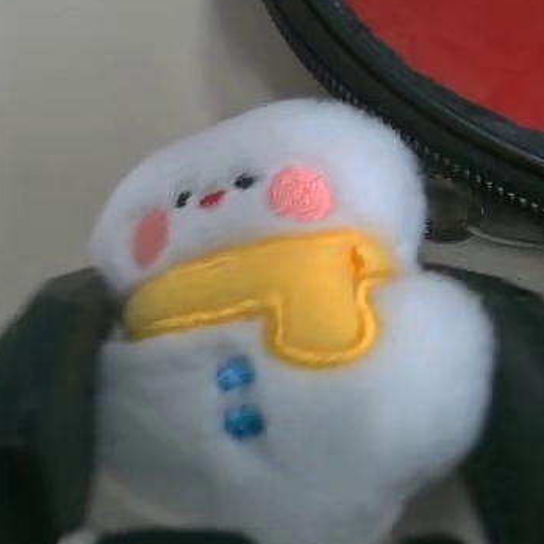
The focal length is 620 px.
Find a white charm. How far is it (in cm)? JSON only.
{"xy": [274, 325], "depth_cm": 7.3}
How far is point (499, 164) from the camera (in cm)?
9.2
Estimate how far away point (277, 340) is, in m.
0.072
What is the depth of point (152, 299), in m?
0.082
